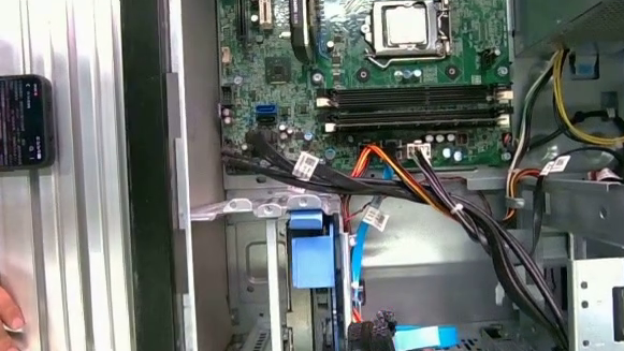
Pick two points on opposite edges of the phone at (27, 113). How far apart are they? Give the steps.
Real size ≈ 8.0 cm
Edge pixels: (27, 74), (27, 169)
Size in the image = 169 - 74 = 95 px
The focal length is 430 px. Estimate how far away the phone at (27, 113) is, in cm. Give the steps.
Depth = focal length * real size / size in the image = 430 * 8.0 / 95 = 36.2 cm
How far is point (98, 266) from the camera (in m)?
0.371
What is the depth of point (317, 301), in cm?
22.3
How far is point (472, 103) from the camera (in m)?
0.356
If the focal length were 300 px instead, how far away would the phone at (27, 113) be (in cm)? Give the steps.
Depth = focal length * real size / size in the image = 300 * 8.0 / 95 = 25.3 cm
